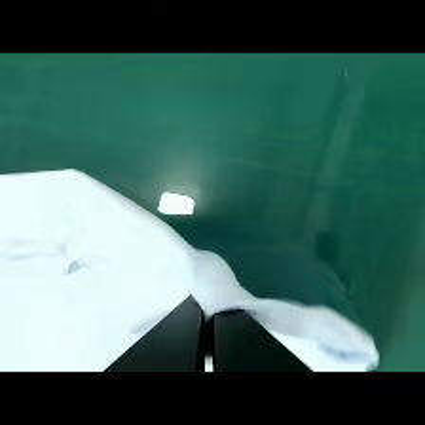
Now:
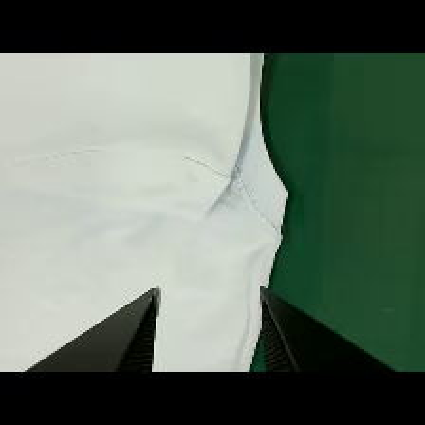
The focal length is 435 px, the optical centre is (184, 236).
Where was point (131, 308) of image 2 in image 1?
on the gripper
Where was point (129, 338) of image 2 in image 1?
on the gripper
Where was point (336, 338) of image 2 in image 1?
on the gripper
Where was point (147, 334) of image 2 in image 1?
on the gripper
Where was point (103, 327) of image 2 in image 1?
on the gripper
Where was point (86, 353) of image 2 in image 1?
on the gripper
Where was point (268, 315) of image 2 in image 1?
on the gripper
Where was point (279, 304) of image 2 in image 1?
on the gripper
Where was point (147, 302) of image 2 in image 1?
on the gripper
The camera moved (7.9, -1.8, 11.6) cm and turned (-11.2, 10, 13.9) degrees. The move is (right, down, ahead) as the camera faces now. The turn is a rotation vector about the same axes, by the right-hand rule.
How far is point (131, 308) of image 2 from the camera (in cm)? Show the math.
Same point in image 1: it moves with the camera, so can't triangulate
Depth ≈ 14.6 cm
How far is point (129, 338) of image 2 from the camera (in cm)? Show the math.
Same point in image 1: it moves with the camera, so can't triangulate
Depth ≈ 12.7 cm
